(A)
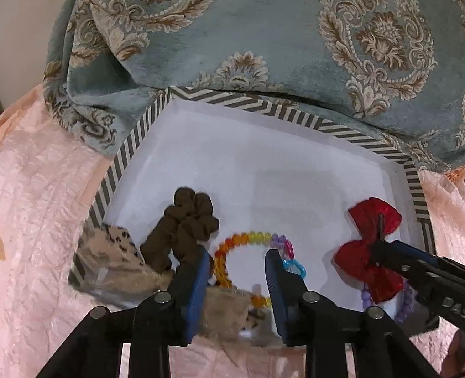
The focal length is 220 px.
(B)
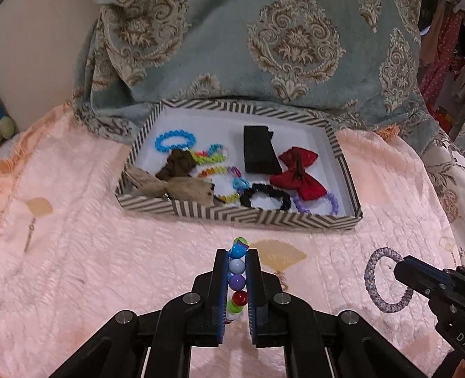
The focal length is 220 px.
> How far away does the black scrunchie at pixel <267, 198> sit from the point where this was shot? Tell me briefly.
Around 306 mm.
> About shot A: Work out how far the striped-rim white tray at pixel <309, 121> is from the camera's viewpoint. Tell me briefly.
237 mm or so.
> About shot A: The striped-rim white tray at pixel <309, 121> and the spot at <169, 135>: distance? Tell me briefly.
160 mm
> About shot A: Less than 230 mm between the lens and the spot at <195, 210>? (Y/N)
Y
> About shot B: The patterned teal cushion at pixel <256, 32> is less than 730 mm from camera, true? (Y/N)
Y
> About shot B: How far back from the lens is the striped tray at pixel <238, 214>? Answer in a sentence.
That's 262 mm.
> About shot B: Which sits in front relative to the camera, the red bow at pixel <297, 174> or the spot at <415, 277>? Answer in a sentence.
The spot at <415, 277> is nearer the lens.
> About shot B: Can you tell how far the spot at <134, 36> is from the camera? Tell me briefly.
Depth: 312 mm.
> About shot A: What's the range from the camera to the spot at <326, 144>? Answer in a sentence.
Its depth is about 250 mm.
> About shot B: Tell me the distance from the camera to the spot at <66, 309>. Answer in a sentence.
I'd say 160 mm.
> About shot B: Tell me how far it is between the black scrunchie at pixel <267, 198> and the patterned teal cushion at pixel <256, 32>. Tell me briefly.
Close to 323 mm.
